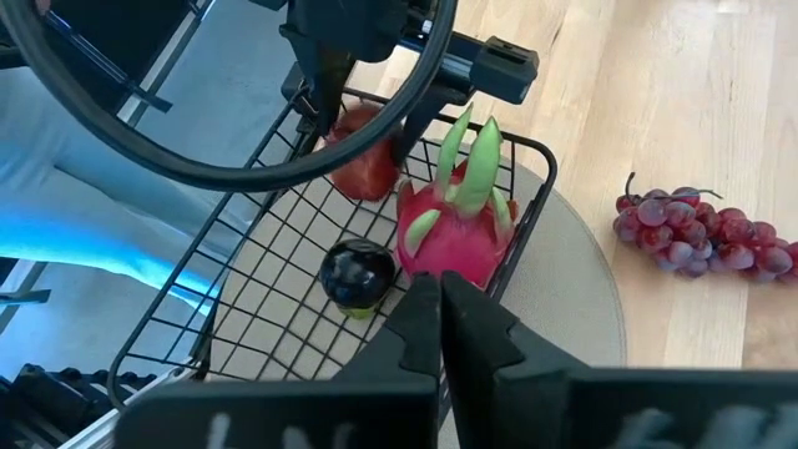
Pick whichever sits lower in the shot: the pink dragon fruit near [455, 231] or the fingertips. The fingertips.
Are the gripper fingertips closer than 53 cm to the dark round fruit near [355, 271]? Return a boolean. True
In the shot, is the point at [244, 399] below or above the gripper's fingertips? Below.
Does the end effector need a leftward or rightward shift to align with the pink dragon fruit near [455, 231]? Right.
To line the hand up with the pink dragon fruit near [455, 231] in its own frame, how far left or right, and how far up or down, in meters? Right 0.029 m, then down 0.046 m.
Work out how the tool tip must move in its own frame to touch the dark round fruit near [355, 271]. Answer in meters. Left 0.044 m, then down 0.098 m, then forward 0.200 m.
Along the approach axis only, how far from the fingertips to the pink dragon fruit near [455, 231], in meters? 0.158 m.
